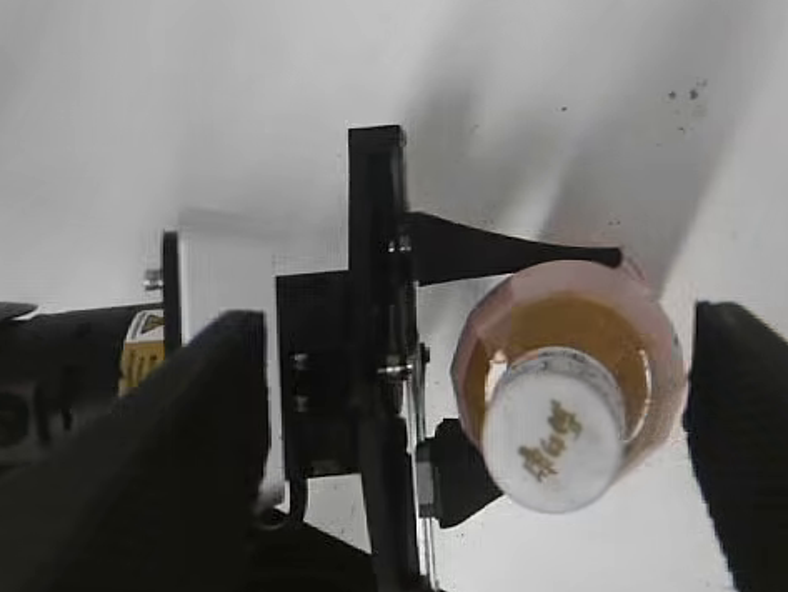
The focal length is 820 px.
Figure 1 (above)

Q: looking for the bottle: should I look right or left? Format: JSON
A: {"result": "right"}
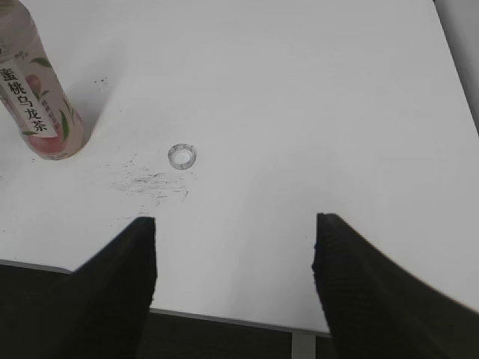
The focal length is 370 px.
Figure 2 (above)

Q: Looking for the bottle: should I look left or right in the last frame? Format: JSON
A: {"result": "left"}
